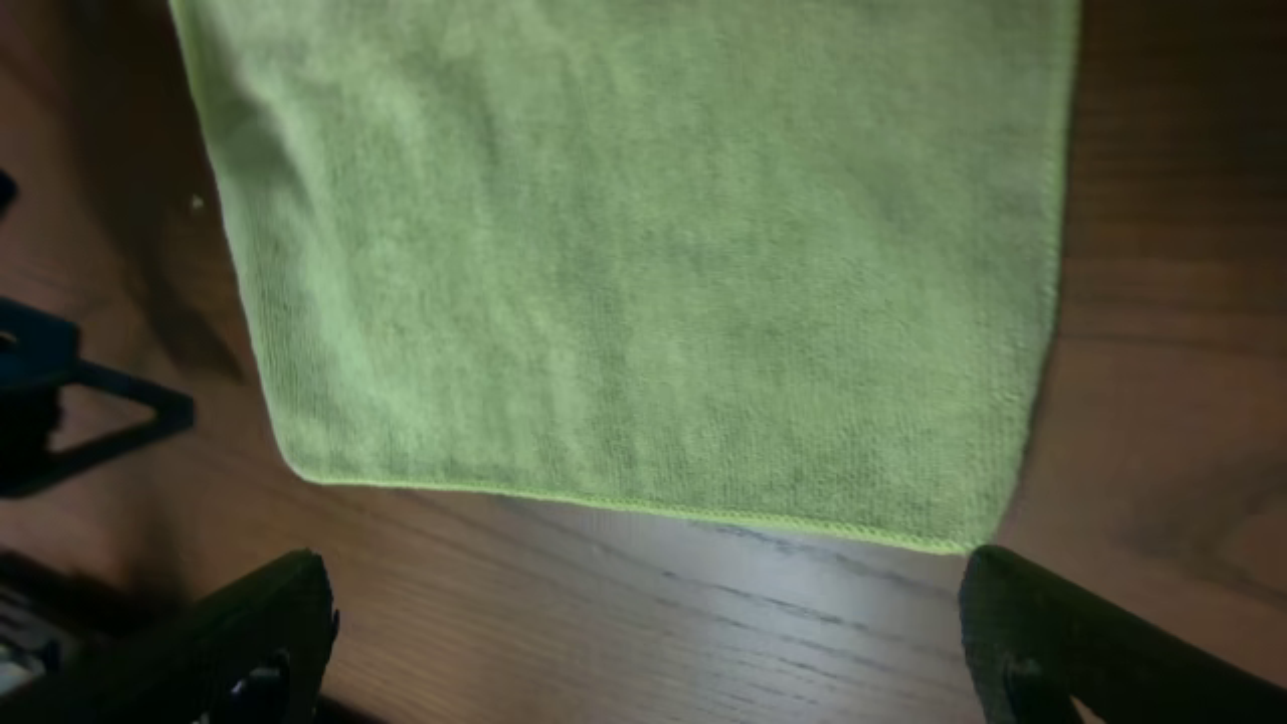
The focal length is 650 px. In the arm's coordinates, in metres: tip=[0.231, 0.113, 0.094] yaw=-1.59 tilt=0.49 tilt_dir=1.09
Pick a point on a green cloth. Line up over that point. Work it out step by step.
Green cloth: pixel (646, 232)
Where the gripper would land: (798, 407)
Offset right in the image ≈ -0.047 m
Offset up in the image ≈ 0.049 m
Image right, in the arm's axes = (cos(yaw), sin(yaw)) = (cos(-1.59), sin(-1.59)) = (-0.019, -1.000)
Image up, in the arm's axes = (-sin(yaw), cos(yaw)) = (1.000, -0.019)
Move = offset right * image right + offset up * image up = -0.047 * (-0.019, -1.000) + 0.049 * (1.000, -0.019) = (0.050, 0.046) m
New position = tip + move = (0.231, 0.113) + (0.050, 0.046) = (0.281, 0.159) m
Length of the move = sqrt(0.050^2 + 0.046^2) = 0.068 m
Lined up to begin with (within 0.02 m)? 0.068 >= 0.02, so no
